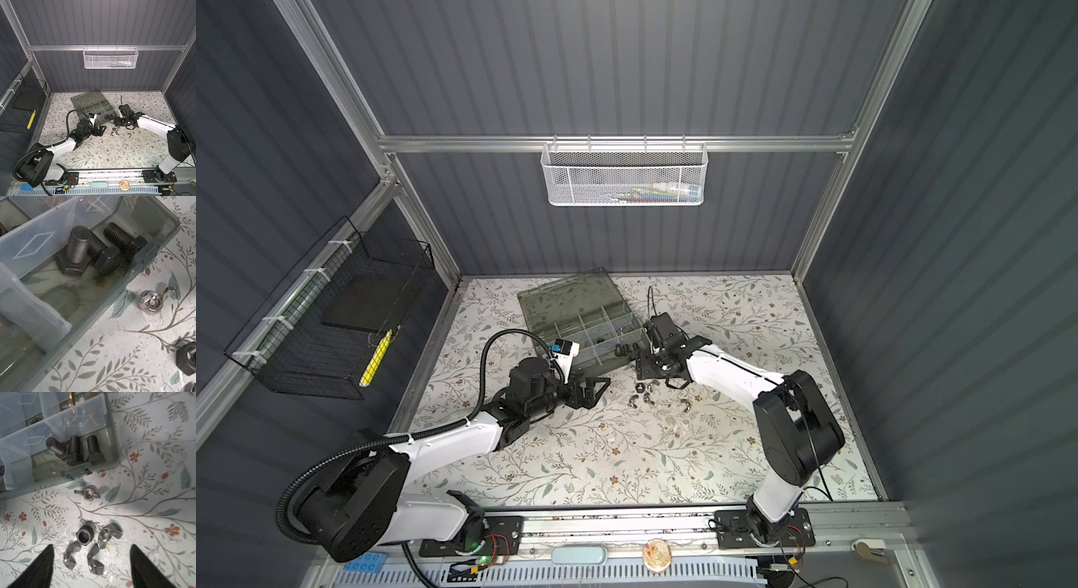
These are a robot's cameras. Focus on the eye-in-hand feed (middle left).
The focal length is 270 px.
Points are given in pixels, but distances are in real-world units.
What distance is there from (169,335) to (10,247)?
0.143 m

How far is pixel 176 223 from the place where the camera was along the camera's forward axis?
0.789ft

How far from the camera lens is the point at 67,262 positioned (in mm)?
232

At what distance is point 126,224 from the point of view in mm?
282

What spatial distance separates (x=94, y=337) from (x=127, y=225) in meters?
0.119

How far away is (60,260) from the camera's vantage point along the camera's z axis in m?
0.234

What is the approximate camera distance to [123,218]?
0.282 m

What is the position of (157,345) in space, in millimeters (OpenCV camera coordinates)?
(53, 41, 233)

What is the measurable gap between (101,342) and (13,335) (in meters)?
0.062

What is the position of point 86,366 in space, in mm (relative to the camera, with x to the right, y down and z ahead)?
(-6, 50, 211)

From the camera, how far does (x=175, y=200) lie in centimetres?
33.4

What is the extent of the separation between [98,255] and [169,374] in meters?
0.111

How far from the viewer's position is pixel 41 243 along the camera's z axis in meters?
0.211

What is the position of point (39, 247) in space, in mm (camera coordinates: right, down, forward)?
(-39, -32, 214)

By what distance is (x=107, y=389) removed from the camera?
206 mm

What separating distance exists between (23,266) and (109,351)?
0.087 metres

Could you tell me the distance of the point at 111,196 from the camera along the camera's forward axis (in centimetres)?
25.1
